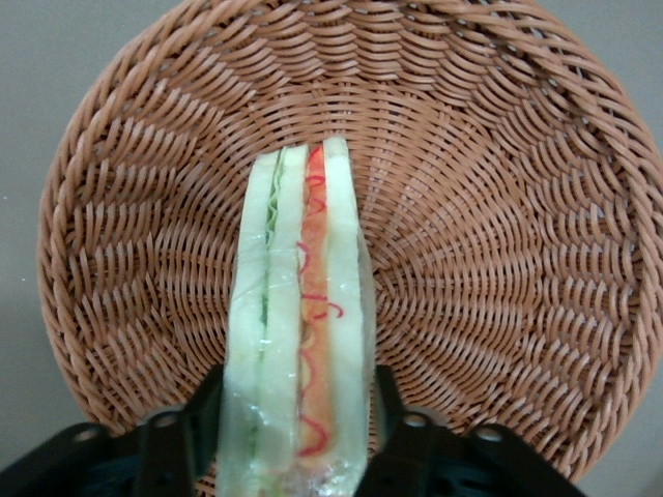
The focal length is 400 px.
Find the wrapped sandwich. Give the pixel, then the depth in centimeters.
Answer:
(301,343), 14.2 centimeters

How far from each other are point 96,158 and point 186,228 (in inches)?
2.23

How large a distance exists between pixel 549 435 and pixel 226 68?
0.794 feet

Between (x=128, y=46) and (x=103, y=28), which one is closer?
(x=128, y=46)

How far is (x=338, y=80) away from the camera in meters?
0.201

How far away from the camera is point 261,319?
14.8cm

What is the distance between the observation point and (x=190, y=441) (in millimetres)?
113

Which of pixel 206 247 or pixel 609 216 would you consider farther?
pixel 206 247

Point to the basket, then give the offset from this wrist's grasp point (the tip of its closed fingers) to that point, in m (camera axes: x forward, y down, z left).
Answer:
(497, 238), offset (0.051, -0.061, -0.100)

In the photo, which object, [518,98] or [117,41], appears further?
[117,41]

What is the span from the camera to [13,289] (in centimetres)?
25.1

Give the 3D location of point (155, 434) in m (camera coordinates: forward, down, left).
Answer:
(0.108, 0.049, 0.048)

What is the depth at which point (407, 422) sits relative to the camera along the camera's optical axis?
113 mm

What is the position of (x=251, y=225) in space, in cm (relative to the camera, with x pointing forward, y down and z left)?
(17.2, -1.2, 3.6)

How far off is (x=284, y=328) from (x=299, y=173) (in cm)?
7.4

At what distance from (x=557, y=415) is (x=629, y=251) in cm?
9.2

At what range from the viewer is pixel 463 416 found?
0.243 meters

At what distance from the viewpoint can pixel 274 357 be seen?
0.459 feet

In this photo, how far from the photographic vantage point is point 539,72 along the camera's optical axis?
0.163 metres
